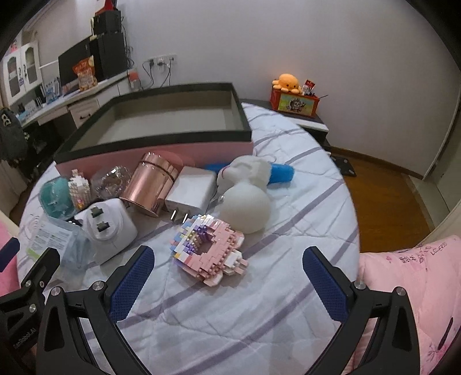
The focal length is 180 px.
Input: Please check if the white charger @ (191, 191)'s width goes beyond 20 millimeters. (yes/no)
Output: Yes
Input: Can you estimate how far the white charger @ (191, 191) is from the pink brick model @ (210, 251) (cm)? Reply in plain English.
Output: The distance from the pink brick model @ (210, 251) to the white charger @ (191, 191) is 6.6 centimeters.
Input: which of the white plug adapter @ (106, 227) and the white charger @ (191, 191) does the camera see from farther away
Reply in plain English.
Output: Out of the white plug adapter @ (106, 227) and the white charger @ (191, 191), the one further from the camera is the white charger.
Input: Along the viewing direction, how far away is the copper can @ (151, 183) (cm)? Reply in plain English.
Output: From the lens, the copper can @ (151, 183) is about 15.7 centimeters away.
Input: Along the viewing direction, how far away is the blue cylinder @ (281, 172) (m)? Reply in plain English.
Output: Looking through the camera, the blue cylinder @ (281, 172) is about 0.196 meters away.
